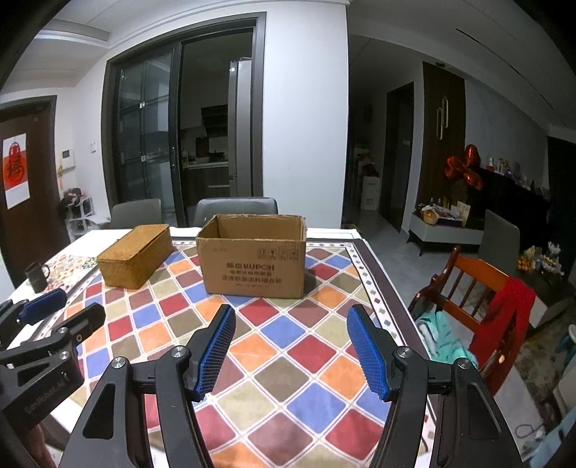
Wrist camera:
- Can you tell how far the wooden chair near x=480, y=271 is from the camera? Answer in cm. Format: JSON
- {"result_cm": 51.3}
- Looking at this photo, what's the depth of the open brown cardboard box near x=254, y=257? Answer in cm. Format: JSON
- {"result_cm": 44.7}
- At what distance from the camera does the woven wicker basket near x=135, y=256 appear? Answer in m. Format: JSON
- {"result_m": 0.482}
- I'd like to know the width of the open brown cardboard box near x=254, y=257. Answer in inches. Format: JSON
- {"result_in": 9.0}
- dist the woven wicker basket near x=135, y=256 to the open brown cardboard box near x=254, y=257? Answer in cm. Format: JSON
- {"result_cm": 33.9}
